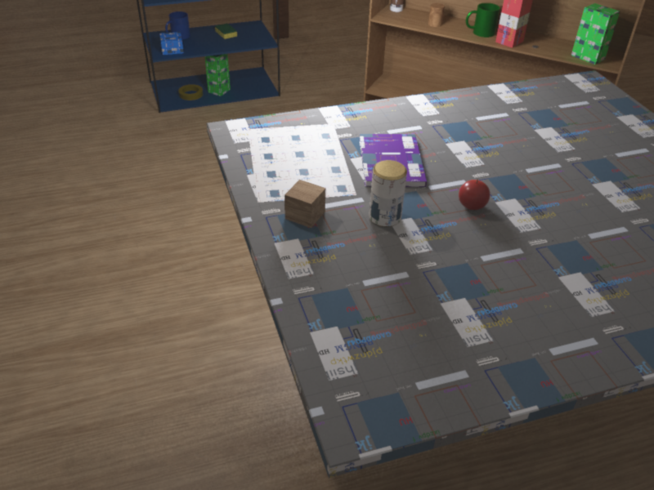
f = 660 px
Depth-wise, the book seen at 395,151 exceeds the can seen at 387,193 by 0.8 ft.
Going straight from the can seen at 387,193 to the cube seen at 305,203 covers 0.5 ft.
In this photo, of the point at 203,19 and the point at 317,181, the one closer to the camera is the point at 317,181.
